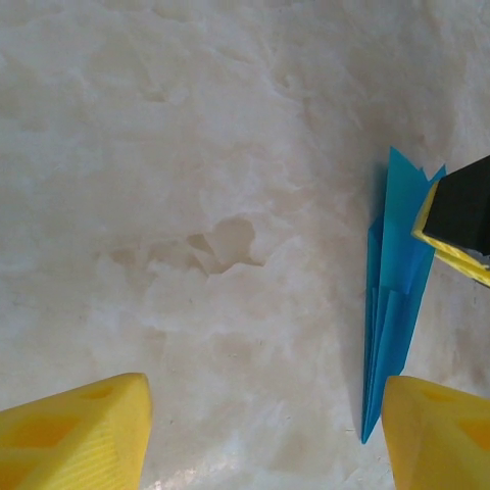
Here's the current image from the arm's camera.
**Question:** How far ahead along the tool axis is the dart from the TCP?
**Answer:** 161 mm

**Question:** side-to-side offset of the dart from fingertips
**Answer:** right 89 mm

